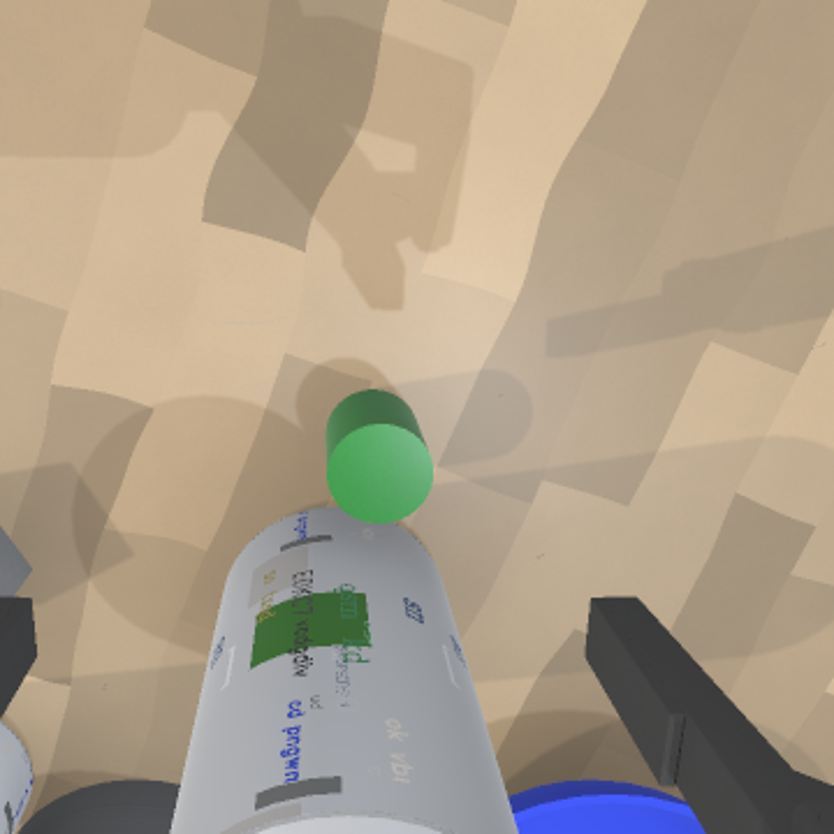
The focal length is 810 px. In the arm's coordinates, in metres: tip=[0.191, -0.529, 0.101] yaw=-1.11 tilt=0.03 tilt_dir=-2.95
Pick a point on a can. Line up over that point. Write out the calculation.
Can: pixel (339, 693)
Spot straight below the gripper: (314, 411)
Offset right in the image ~ 0.005 m
Offset up in the image ~ -0.027 m
Image right, in the arm's axes = (cos(yaw), sin(yaw)) = (cos(-1.11), sin(-1.11)) = (0.445, -0.896)
Image up, in the arm's axes = (-sin(yaw), cos(yaw)) = (0.896, 0.445)
Move = offset right * image right + offset up * image up = 0.005 * (0.445, -0.896) + (-0.027) * (0.896, 0.445) = (-0.022, -0.016) m
New position = tip + move = (0.191, -0.529) + (-0.022, -0.016) = (0.169, -0.545) m
Length of the move = sqrt((-0.022)**2 + (-0.016)**2) = 0.027 m
Lined up before moving (within 0.02 m)? 0.027 >= 0.02, so no
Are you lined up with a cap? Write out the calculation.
Cap: pixel (376, 457)
Spot straight below the gripper: (314, 411)
Offset right in the image ~ 0.016 m
Offset up in the image ~ -0.002 m
Image right, in the arm's axes = (cos(yaw), sin(yaw)) = (cos(-1.11), sin(-1.11)) = (0.445, -0.896)
Image up, in the arm's axes = (-sin(yaw), cos(yaw)) = (0.896, 0.445)
Move = offset right * image right + offset up * image up = 0.016 * (0.445, -0.896) + (-0.002) * (0.896, 0.445) = (0.005, -0.015) m
New position = tip + move = (0.191, -0.529) + (0.005, -0.015) = (0.196, -0.544) m
Length of the move = sqrt(0.005**2 + (-0.015)**2) = 0.016 m
Lined up (within 0.02 m)? 0.016 < 0.02, so yes
